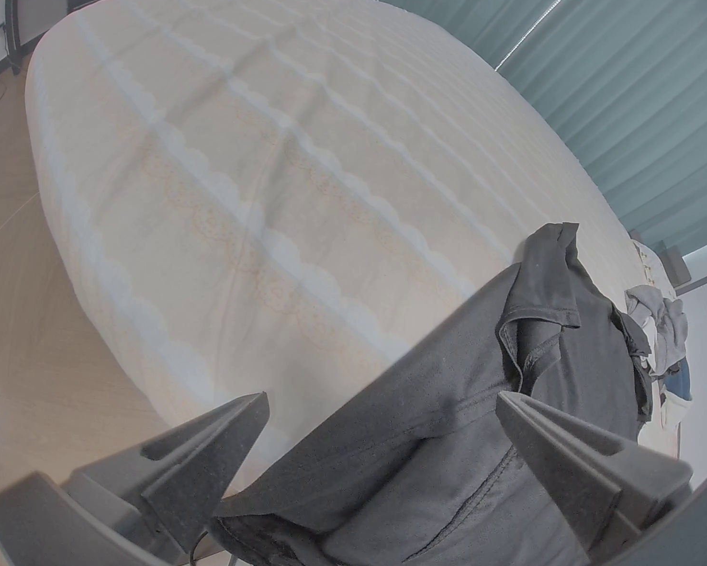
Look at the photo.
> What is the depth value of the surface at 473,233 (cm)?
20.4 centimeters
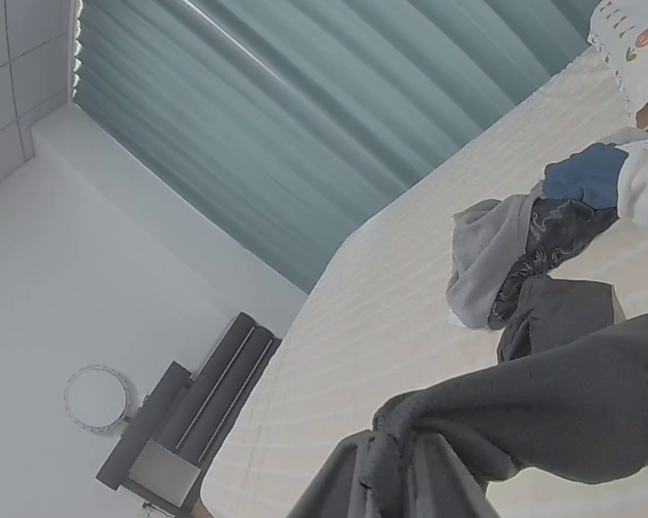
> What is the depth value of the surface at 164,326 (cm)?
306.6 centimeters
